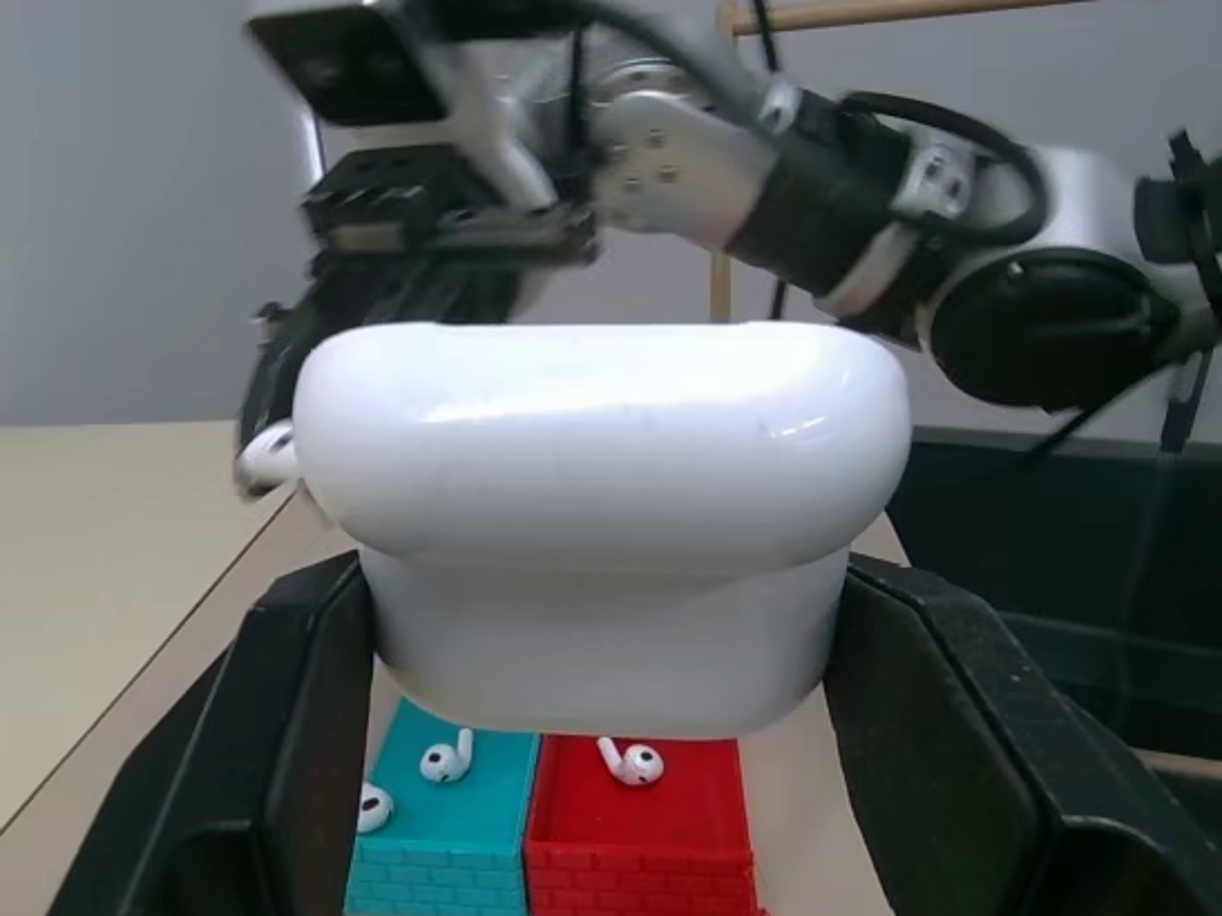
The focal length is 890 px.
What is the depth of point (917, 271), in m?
0.293
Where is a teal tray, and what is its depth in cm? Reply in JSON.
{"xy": [445, 861], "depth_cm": 27.1}
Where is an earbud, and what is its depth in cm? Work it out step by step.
Position in the image: (637, 767)
Edges: (605, 758), (662, 770)
Apparent size = √((662 − 605)² + (770 − 758)²) = 58 px
Real size ≈ 2.1 cm
Distance = focal length × real size ÷ apparent size = 890 × 2.1 ÷ 58 = 32.2 cm
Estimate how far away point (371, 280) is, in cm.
23.6
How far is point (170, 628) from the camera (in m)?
0.460
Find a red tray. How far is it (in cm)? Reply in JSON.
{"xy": [653, 856], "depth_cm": 25.7}
